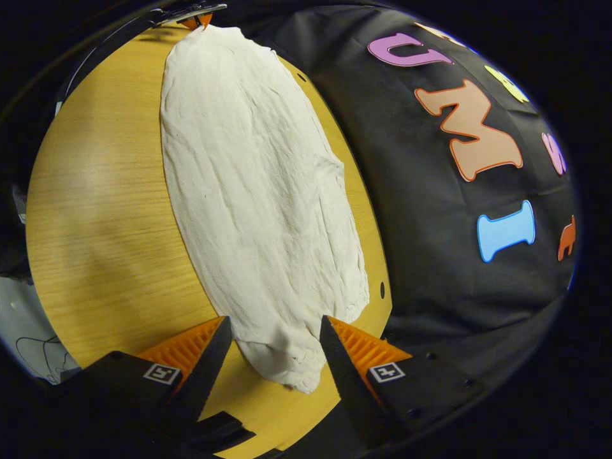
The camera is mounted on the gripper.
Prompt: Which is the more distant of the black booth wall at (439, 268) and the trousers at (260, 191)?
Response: The black booth wall is farther.

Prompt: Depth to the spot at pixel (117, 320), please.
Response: 66 mm.

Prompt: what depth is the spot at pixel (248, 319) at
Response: I'd say 144 mm.

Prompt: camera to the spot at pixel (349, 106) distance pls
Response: Maybe 647 mm.

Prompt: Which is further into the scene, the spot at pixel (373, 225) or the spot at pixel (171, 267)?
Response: The more distant is the spot at pixel (373, 225).

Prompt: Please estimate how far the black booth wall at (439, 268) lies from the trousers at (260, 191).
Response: roughly 637 mm

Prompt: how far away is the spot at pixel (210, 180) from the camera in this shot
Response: The depth is 144 mm.

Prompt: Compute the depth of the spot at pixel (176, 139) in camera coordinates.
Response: The spot at pixel (176, 139) sits about 123 mm away.

